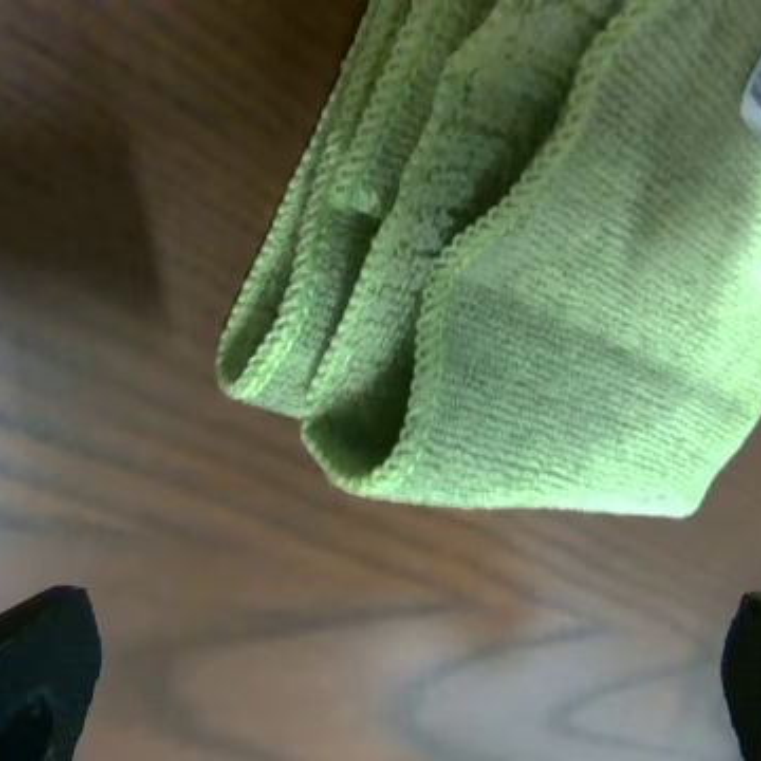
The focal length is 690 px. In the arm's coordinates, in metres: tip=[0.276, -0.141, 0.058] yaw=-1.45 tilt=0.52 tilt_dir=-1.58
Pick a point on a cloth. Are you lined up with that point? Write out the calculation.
Cloth: pixel (537, 297)
Where the gripper would land: (240, 393)
Error right in the picture ≈ 0.047 m
Error up in the picture ≈ 0.028 m
Picture right, in the arm's axes = (cos(yaw), sin(yaw)) = (cos(-1.45), sin(-1.45)) = (0.121, -0.993)
Picture up, in the arm's axes = (-sin(yaw), cos(yaw)) = (0.993, 0.121)
Move = error right × picture right + error up × picture up = 0.047 × (0.121, -0.993) + 0.028 × (0.993, 0.121) = (0.033, -0.043) m
Target = tip + move = (0.276, -0.141) + (0.033, -0.043) = (0.309, -0.184) m
Distance to move = √(0.033² + (-0.043)²) = 0.054 m
Lined up (within 0.02 m)? 0.054 ≥ 0.02, so no
